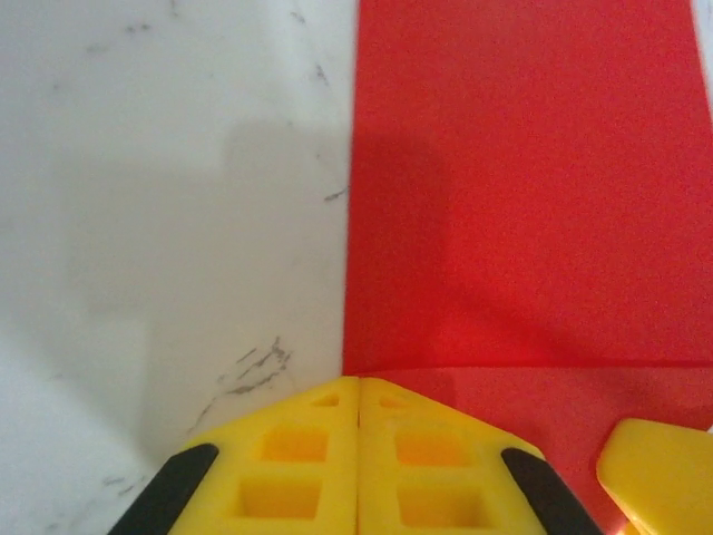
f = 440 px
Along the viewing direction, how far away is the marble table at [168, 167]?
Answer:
6.9 centimetres
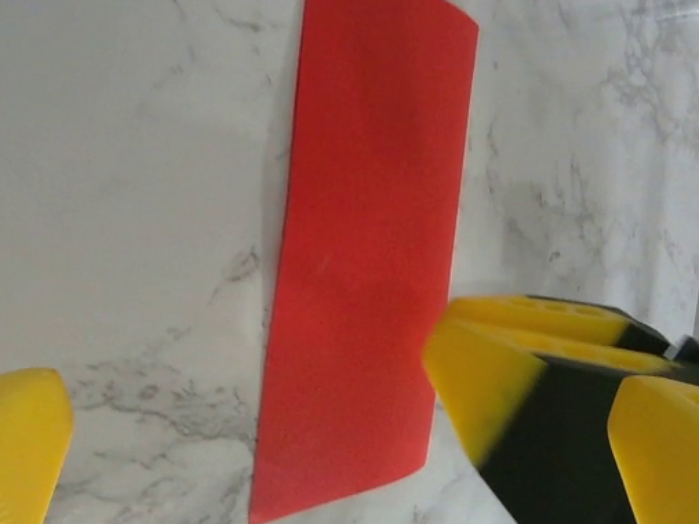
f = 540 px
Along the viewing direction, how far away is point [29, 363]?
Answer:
12.3 centimetres
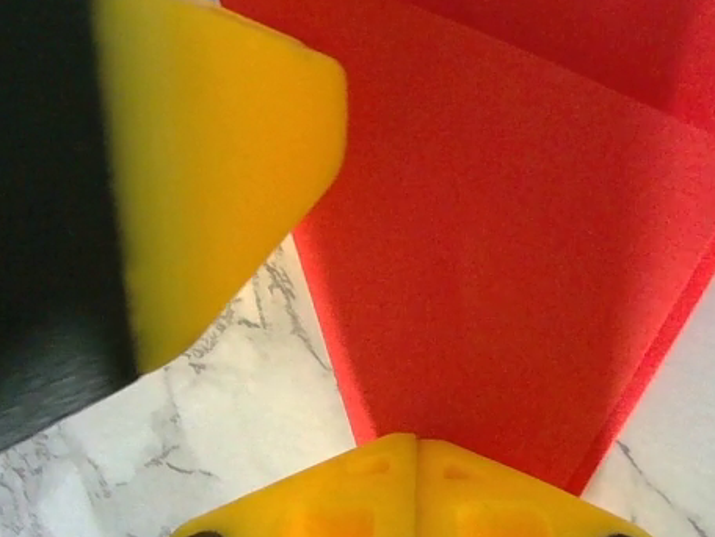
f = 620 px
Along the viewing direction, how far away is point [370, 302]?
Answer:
9.6 centimetres
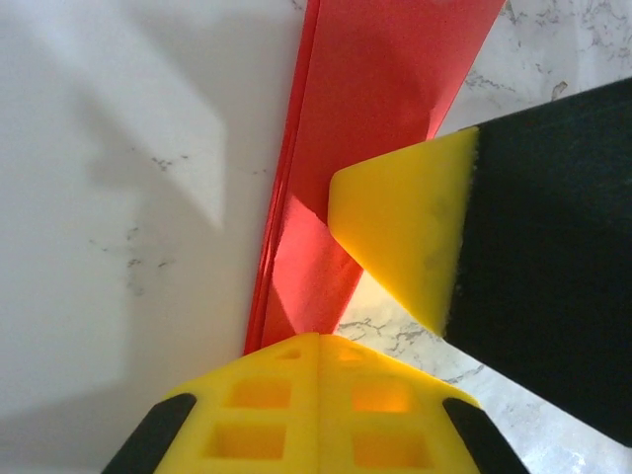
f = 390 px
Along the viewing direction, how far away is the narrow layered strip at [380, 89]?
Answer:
9.8 centimetres
